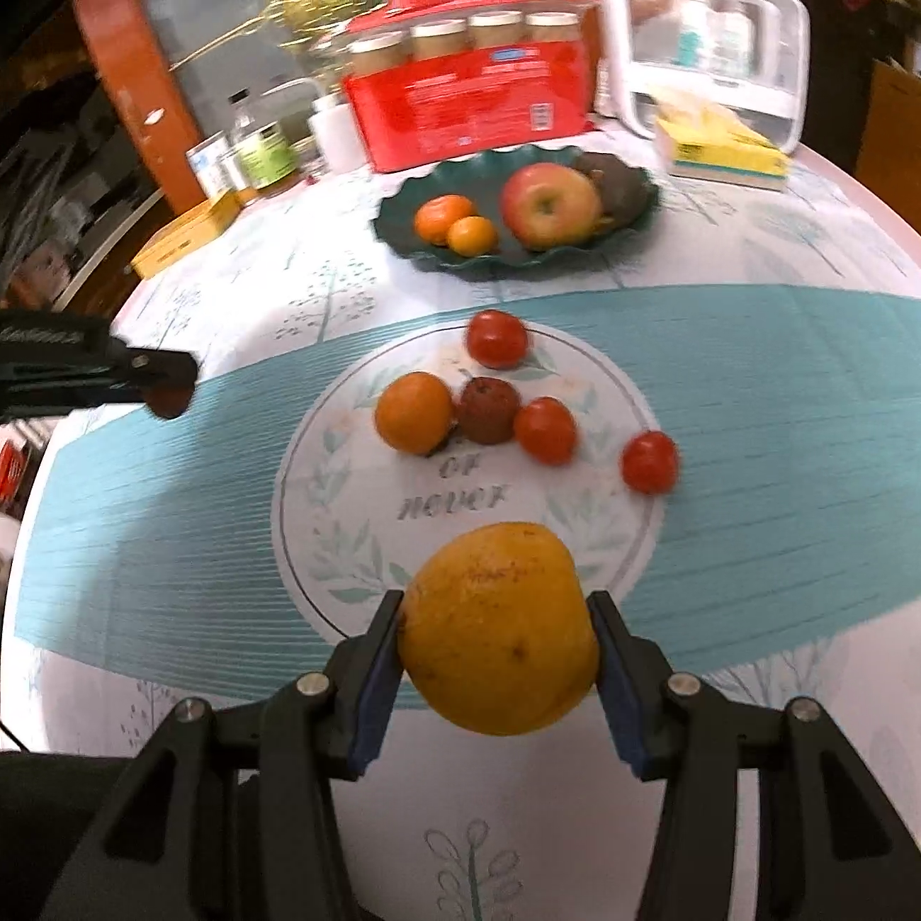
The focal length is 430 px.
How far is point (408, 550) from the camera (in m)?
0.20
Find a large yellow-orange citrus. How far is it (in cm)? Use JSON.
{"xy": [499, 626], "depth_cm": 9.0}
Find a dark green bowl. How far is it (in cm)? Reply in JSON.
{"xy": [424, 252], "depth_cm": 26.5}
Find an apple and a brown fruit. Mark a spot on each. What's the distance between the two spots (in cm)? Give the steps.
Apple: pixel (548, 204), depth ≈ 23.7 cm
Brown fruit: pixel (487, 409), depth ≈ 19.6 cm
Difference in the image plane ≈ 15.4 cm
Depth difference = 23.7 - 19.6 = 4.1 cm
Distance = √(difference in the image plane² + depth difference²) = √(15.4² + 4.1²) = 15.9 cm
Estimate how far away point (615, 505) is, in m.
0.19
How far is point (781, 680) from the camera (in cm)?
14.0
